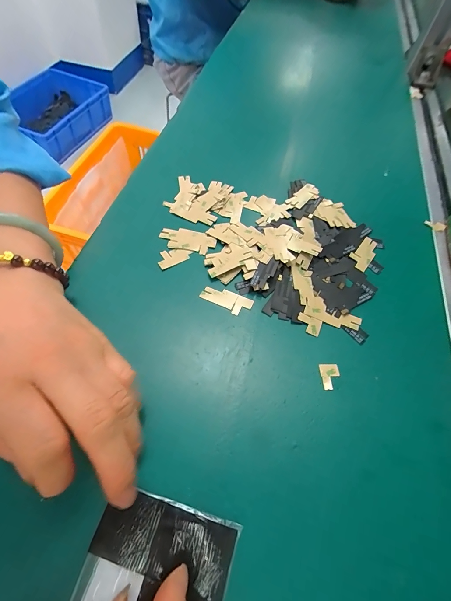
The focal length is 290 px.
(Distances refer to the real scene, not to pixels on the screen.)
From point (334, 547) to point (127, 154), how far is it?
1.100 m

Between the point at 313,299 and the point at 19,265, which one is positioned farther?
the point at 313,299

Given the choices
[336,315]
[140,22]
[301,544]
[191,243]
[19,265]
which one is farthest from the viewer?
[140,22]

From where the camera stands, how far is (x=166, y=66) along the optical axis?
2.850ft

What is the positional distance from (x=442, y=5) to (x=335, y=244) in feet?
1.249

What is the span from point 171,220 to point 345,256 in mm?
160

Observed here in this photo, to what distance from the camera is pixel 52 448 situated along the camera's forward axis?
0.403 feet

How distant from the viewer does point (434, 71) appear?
1.446 feet

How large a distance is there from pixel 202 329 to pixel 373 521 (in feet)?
1.141

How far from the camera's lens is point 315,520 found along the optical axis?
420 mm

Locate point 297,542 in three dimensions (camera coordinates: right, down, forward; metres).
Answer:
(0.102, 0.342, 0.415)

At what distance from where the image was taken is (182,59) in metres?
0.829

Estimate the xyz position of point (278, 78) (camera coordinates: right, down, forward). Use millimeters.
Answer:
(143, -603, 799)

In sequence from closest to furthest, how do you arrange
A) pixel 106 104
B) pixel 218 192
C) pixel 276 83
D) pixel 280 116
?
pixel 218 192, pixel 276 83, pixel 280 116, pixel 106 104

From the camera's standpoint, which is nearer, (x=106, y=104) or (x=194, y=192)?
(x=194, y=192)

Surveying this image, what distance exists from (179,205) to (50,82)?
1.870 metres

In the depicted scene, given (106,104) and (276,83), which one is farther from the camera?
(106,104)

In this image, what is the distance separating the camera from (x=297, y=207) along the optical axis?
28.6 centimetres

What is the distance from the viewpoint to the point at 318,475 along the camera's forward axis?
0.438 metres

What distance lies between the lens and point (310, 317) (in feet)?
0.737

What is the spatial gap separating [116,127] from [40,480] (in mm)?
1020

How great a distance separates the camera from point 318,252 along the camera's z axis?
24.7 cm

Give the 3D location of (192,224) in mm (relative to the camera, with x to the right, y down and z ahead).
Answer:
(-30, -69, 268)
